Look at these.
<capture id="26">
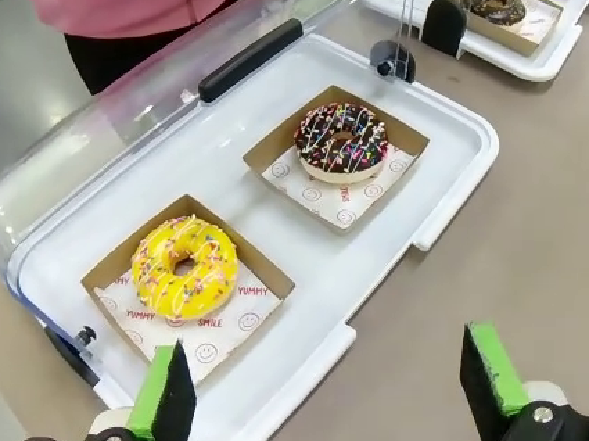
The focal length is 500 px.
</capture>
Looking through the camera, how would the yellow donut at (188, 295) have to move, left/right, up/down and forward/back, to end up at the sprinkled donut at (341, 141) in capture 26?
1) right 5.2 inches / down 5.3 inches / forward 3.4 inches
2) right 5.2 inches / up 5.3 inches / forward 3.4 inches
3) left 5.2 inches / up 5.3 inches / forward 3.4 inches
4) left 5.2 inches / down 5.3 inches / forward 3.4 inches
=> 2) right 5.2 inches / up 5.3 inches / forward 3.4 inches
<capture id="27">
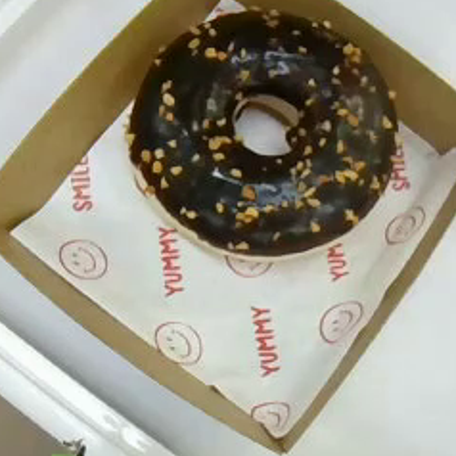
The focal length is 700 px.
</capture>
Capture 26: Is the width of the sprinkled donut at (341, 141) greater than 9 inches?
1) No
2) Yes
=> 1) No
